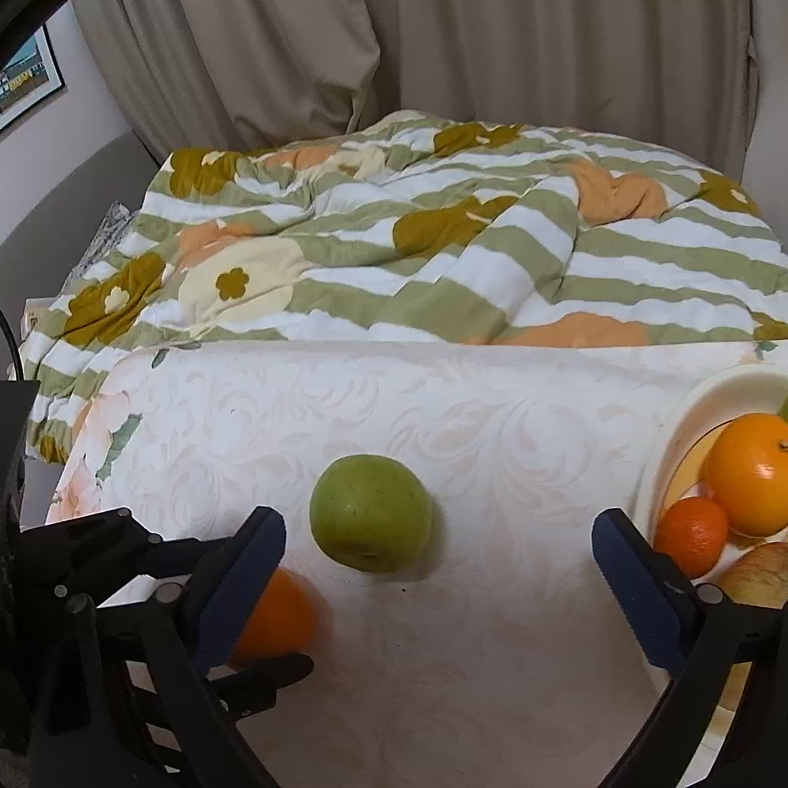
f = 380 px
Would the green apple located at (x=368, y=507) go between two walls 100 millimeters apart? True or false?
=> True
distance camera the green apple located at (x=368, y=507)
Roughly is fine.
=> 0.13 meters
